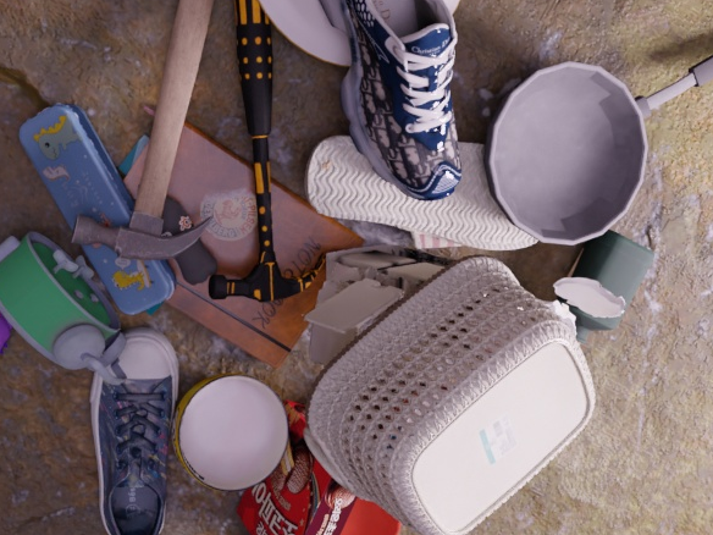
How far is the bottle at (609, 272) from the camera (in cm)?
117.8
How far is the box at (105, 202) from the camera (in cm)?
105.6
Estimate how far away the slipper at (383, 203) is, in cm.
112.2
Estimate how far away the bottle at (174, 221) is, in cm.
107.8
